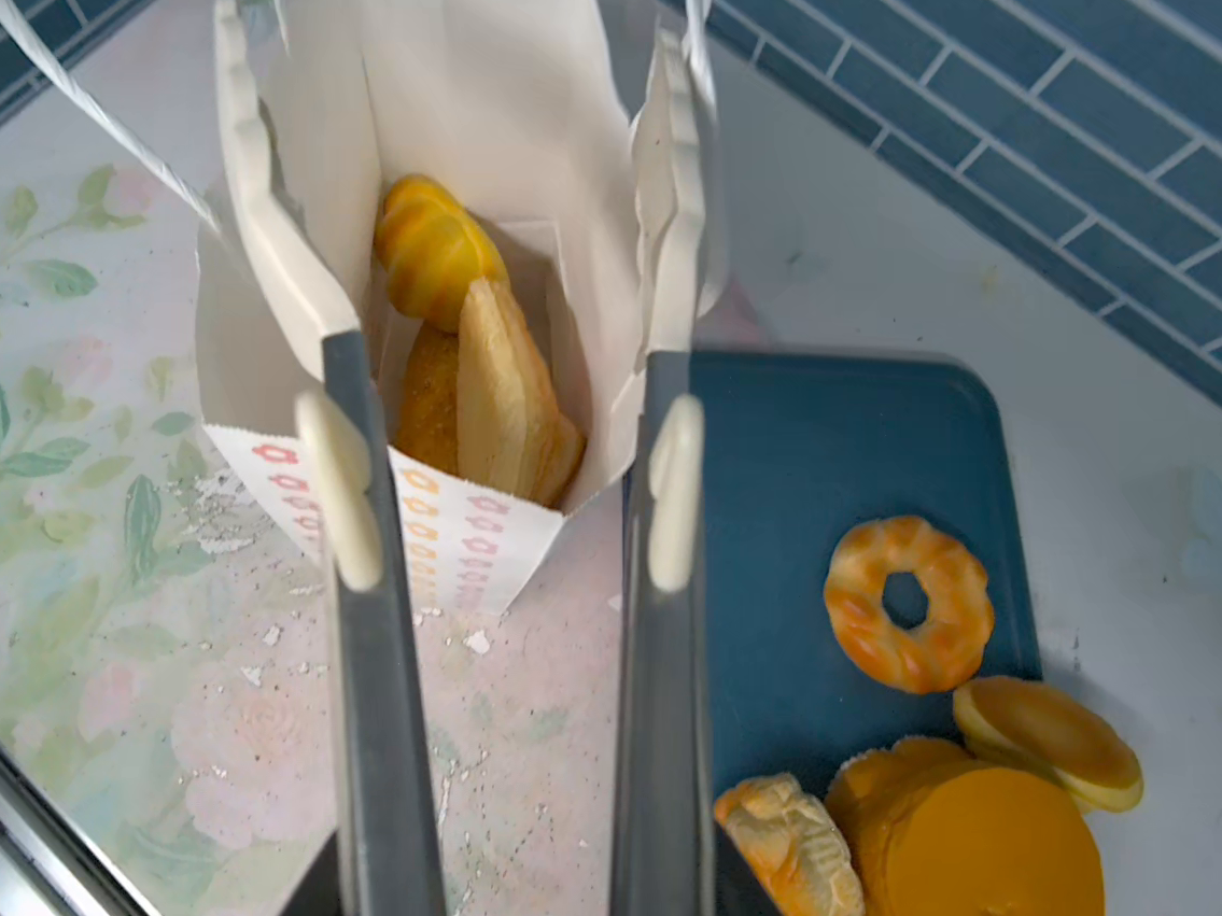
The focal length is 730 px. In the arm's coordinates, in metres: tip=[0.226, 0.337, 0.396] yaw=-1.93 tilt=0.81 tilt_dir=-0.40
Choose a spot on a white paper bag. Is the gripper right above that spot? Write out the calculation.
White paper bag: at (430, 73)
Where the gripper would land: (483, 747)
Offset right in the image ≈ -0.026 m
Offset up in the image ≈ 0.259 m
Image right, in the arm's axes = (cos(yaw), sin(yaw)) = (cos(-1.93), sin(-1.93)) = (-0.352, -0.936)
Image up, in the arm's axes = (-sin(yaw), cos(yaw)) = (0.936, -0.352)
Move = offset right * image right + offset up * image up = -0.026 * (-0.352, -0.936) + 0.259 * (0.936, -0.352) = (0.252, -0.067) m
New position = tip + move = (0.226, 0.337) + (0.252, -0.067) = (0.478, 0.270) m
Length of the move = sqrt(0.252^2 + (-0.067)^2) = 0.261 m
Lined up (within 0.02 m)? 0.261 >= 0.02, so no
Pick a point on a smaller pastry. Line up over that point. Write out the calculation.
Smaller pastry: at (782, 831)
Where the gripper would land: (483, 747)
Offset right in the image ≈ 0.156 m
Offset up in the image ≈ -0.038 m
Image right, in the arm's axes = (cos(yaw), sin(yaw)) = (cos(-1.93), sin(-1.93)) = (-0.352, -0.936)
Image up, in the arm's axes = (-sin(yaw), cos(yaw)) = (0.936, -0.352)
Move = offset right * image right + offset up * image up = 0.156 * (-0.352, -0.936) + (-0.038) * (0.936, -0.352) = (-0.090, -0.133) m
New position = tip + move = (0.226, 0.337) + (-0.090, -0.133) = (0.136, 0.204) m
Length of the move = sqrt((-0.090)^2 + (-0.133)^2) = 0.161 m
Already lined up (within 0.02 m)? 0.161 >= 0.02, so no
